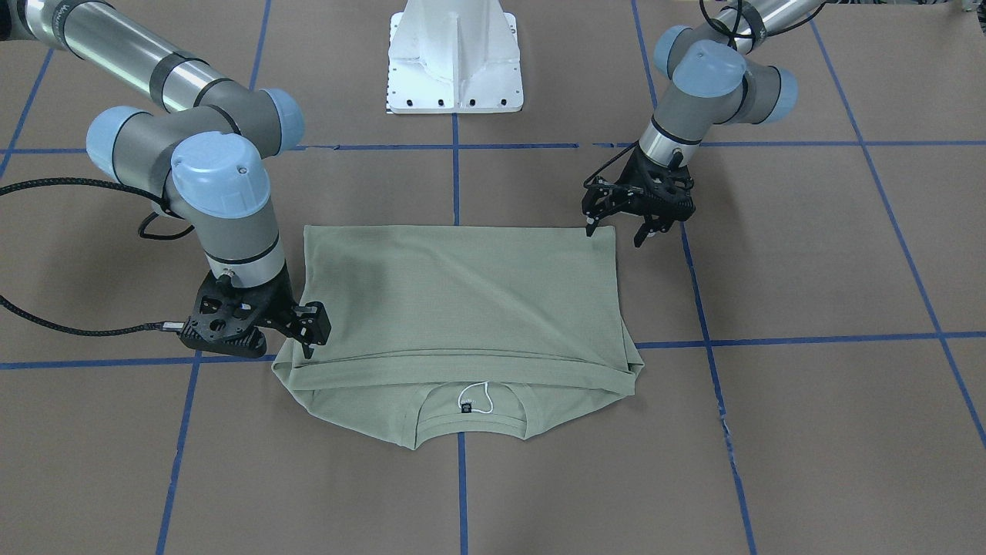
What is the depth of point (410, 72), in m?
1.058
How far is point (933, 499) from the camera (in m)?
0.777
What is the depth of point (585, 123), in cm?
103.0
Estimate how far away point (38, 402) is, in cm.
77.5
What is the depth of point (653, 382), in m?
0.824
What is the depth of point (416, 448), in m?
0.769
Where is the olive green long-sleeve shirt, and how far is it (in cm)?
(514, 330), 84.0 cm
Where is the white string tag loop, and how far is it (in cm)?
(465, 408), 79.0 cm
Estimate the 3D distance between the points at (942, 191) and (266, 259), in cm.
119.4
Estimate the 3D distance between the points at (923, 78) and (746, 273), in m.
0.673
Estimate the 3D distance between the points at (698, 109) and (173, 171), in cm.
58.8
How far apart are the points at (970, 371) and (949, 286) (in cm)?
15.4
